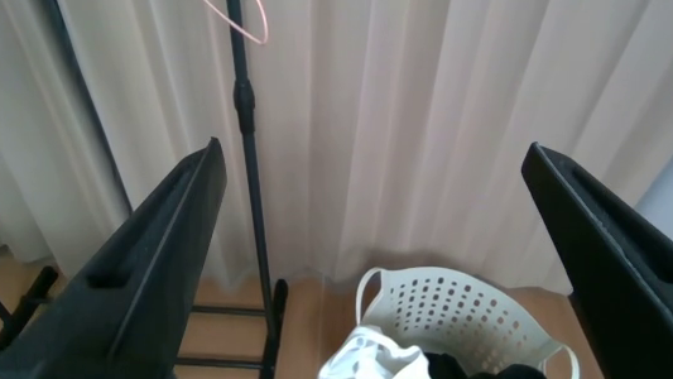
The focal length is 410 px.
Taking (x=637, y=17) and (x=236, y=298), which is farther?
(x=236, y=298)

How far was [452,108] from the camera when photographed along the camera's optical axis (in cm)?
90.4

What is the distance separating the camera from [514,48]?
31.72 inches

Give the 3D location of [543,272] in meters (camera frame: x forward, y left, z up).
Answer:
(1.332, -0.672, -0.268)

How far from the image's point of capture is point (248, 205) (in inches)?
47.42

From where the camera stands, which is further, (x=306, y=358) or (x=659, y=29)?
(x=306, y=358)

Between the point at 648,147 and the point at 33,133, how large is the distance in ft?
4.852

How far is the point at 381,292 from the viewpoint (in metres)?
1.010

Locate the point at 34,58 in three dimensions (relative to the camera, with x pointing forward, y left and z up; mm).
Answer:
(854, 629, 273)

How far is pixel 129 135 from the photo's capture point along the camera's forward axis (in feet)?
3.189

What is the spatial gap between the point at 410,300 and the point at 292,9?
0.773 metres

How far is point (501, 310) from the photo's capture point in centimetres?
102.9

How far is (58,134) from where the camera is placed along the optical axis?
1.035m

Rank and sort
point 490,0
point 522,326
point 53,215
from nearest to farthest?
point 490,0, point 522,326, point 53,215

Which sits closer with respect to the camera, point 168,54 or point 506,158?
point 168,54

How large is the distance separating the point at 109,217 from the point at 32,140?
26.6 cm

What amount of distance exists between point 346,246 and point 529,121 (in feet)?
2.009

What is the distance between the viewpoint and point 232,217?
1.213 meters

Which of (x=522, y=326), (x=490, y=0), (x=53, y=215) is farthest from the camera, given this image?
(x=53, y=215)

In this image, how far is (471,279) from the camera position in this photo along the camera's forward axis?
1.050 metres

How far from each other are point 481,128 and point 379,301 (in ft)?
1.572

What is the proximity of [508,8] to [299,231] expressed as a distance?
32.40 inches

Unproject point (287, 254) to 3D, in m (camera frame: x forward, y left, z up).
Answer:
(1.292, 0.153, -0.202)
